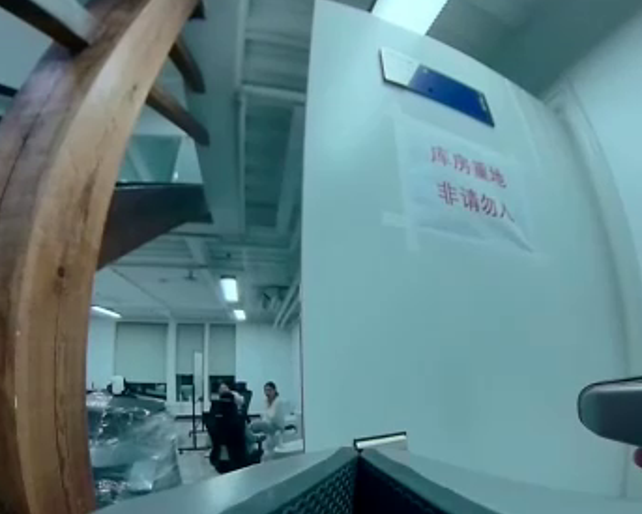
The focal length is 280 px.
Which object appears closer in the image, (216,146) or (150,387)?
(216,146)

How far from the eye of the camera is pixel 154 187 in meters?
0.98

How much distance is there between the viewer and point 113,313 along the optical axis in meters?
3.18

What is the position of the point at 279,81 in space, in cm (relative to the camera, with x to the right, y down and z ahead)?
(-21.0, -86.2, 132.6)

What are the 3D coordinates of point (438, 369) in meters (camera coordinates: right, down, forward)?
(0.153, 0.144, 0.327)

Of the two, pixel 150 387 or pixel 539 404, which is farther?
pixel 150 387

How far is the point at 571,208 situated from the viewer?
563mm

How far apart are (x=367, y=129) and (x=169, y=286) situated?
10.929 ft

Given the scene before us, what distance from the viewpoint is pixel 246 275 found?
310.8 centimetres

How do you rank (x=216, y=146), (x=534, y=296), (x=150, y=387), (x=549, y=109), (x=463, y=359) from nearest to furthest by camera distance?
1. (x=463, y=359)
2. (x=534, y=296)
3. (x=549, y=109)
4. (x=216, y=146)
5. (x=150, y=387)

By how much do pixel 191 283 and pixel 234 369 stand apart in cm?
115.6

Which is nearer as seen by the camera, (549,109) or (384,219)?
(384,219)

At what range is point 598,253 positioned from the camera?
54.8 centimetres

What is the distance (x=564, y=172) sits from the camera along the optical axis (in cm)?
61.0

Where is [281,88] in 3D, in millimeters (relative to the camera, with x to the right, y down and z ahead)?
(-185, -762, 1233)

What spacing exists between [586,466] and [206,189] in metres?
2.17

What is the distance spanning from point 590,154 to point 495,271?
0.70 m

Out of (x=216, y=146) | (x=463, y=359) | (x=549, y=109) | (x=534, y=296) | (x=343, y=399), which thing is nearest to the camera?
(x=343, y=399)

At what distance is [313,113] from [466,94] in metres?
0.39

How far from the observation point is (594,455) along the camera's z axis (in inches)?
13.57

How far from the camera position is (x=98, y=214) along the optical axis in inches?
14.77

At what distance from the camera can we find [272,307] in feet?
10.68

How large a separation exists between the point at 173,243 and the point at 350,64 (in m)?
2.66
